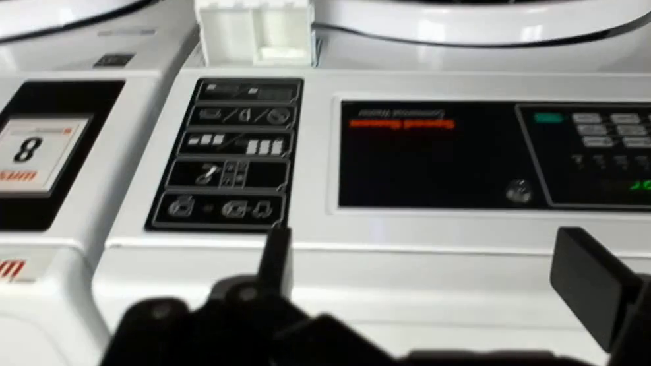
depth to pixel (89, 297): 36.3 cm
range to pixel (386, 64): 52.8 cm
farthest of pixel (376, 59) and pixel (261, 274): pixel (376, 59)
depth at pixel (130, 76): 50.7 cm
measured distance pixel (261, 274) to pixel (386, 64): 43.7 cm
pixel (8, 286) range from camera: 34.0 cm
